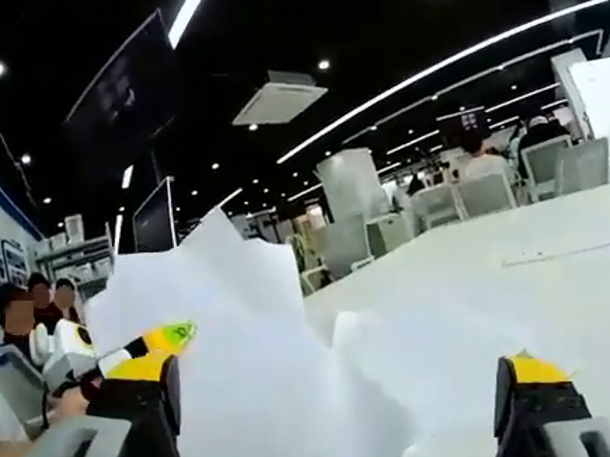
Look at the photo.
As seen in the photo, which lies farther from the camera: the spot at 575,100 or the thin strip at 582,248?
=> The spot at 575,100.
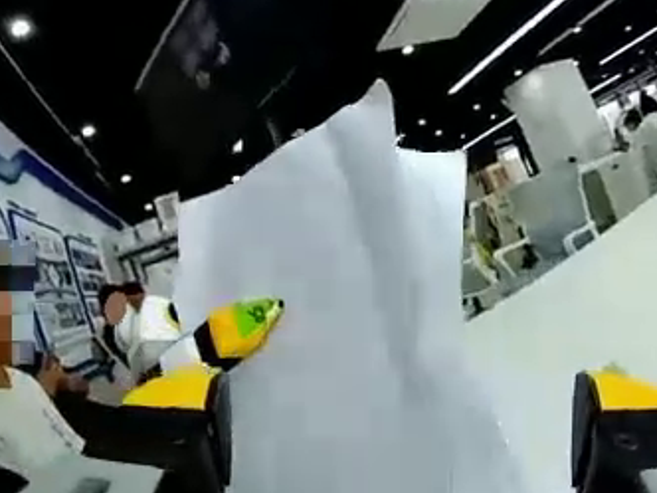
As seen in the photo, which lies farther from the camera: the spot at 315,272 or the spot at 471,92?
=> The spot at 471,92.
